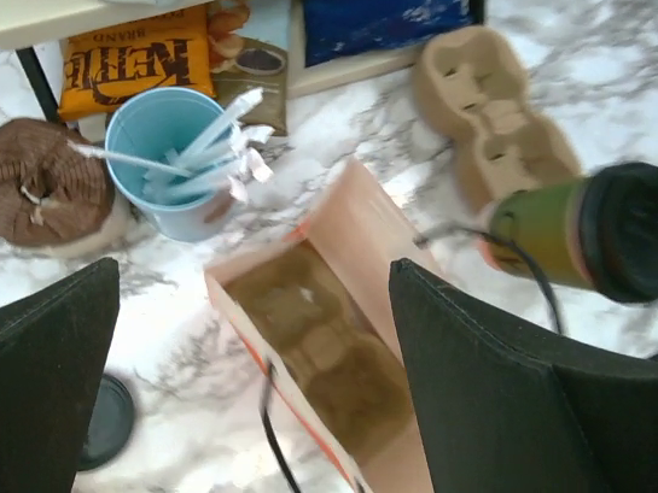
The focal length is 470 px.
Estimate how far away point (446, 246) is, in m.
0.540
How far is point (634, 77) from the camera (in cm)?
61.0
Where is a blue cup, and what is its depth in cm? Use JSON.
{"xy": [163, 118], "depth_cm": 44.3}
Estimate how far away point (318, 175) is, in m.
0.547
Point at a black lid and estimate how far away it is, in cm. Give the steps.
Pixel: (618, 209)
Opposite edges: (618, 164), (618, 301)
Size in the image = 301 − 164 = 137 px
Real size ≈ 8.2 cm
Depth = focal length × real size ÷ size in the image = 470 × 8.2 ÷ 137 = 28.1 cm
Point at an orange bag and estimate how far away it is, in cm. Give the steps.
Pixel: (124, 59)
Opposite edges: (65, 75), (207, 50)
Size in the image = √((207 − 65)² + (75 − 50)²) = 144 px
Real size ≈ 14.9 cm
Depth = focal length × real size ÷ size in the image = 470 × 14.9 ÷ 144 = 48.6 cm
